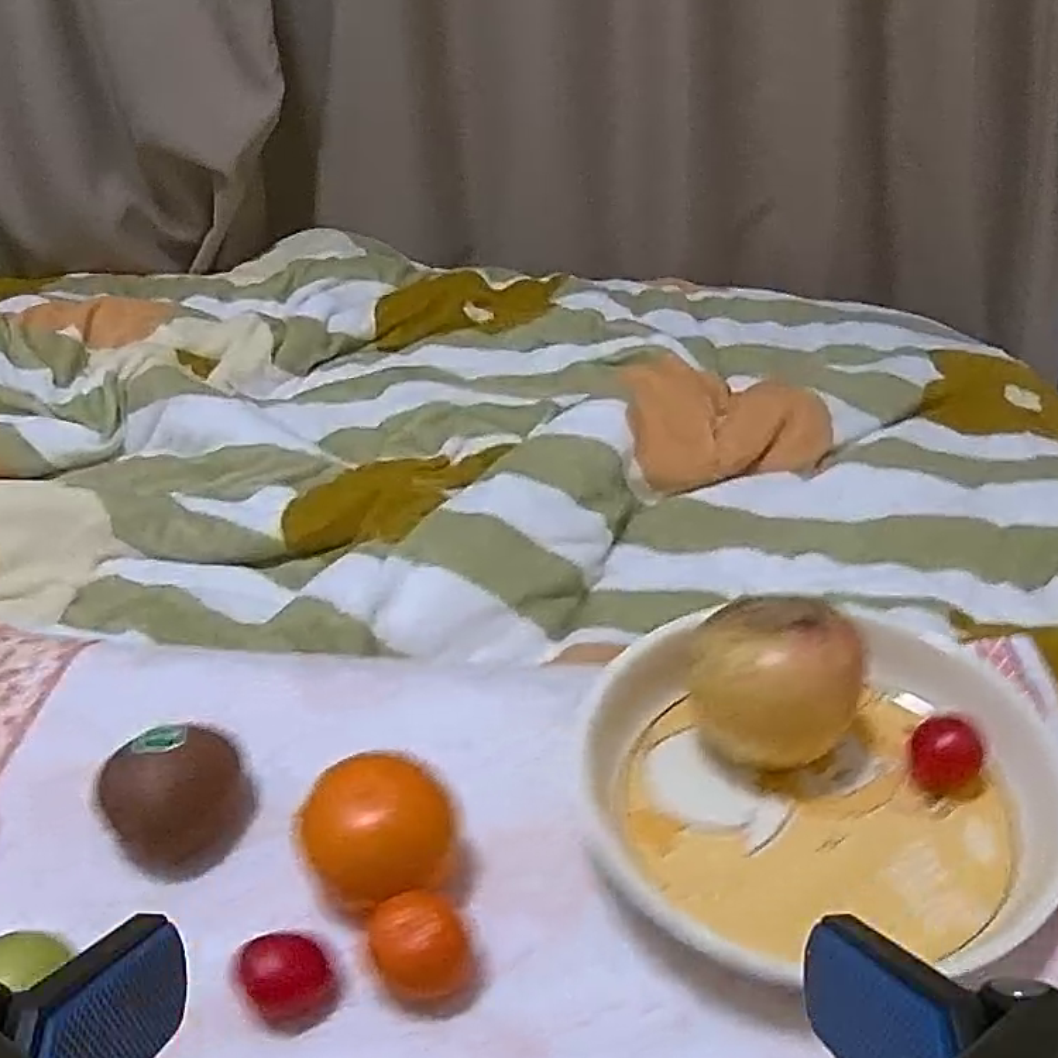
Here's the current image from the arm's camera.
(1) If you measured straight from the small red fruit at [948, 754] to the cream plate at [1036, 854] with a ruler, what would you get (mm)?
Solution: 55 mm
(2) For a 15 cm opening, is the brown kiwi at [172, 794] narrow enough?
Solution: yep
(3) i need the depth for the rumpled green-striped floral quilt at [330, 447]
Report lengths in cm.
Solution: 103.0 cm
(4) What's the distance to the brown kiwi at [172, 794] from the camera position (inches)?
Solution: 15.2 in
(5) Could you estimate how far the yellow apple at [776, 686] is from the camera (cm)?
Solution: 38.0 cm
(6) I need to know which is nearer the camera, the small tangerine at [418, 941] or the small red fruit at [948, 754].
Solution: the small tangerine
